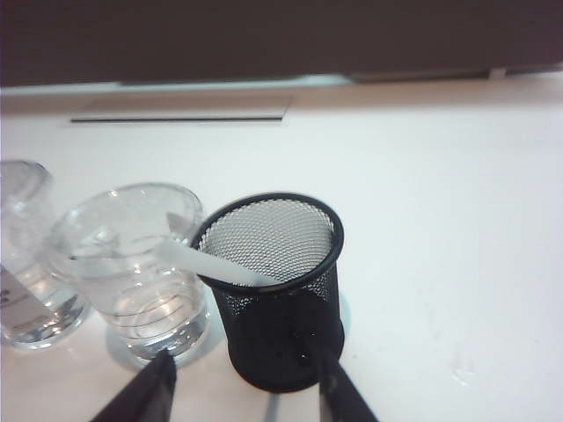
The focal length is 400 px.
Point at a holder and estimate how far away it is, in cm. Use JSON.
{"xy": [277, 300], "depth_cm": 21.4}
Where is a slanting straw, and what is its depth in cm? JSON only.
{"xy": [212, 262], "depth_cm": 22.3}
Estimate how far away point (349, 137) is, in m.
0.54
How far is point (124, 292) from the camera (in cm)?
22.4
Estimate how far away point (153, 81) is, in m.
0.76
